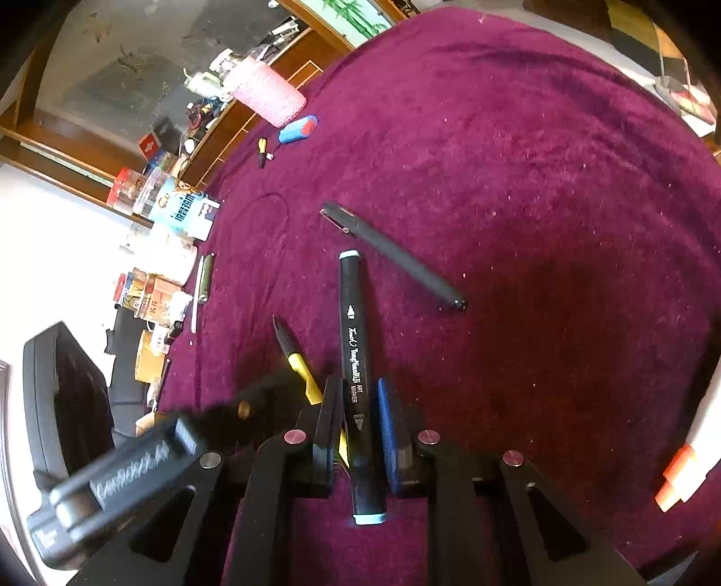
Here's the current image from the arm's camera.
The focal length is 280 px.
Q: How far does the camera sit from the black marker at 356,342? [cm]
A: 13.1 cm.
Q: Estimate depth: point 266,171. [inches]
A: 14.1 in.
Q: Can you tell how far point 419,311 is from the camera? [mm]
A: 136 mm.
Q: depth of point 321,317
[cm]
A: 18.0 cm.
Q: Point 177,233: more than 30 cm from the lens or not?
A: Yes.
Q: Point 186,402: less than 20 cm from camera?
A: No.
